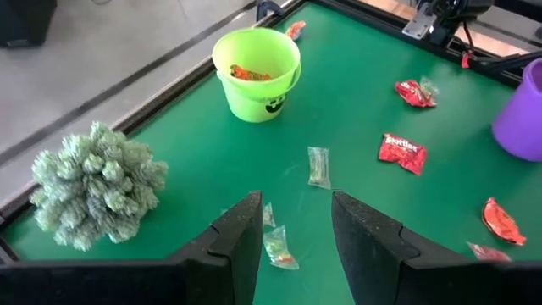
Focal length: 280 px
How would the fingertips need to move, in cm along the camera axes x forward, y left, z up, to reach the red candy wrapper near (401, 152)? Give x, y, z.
(38.8, -22.3, 2.5)
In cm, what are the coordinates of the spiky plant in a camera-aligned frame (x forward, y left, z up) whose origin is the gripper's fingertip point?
(19.6, 20.6, -0.8)
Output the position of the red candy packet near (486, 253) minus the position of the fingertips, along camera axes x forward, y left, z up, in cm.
(29.1, -30.5, -12.6)
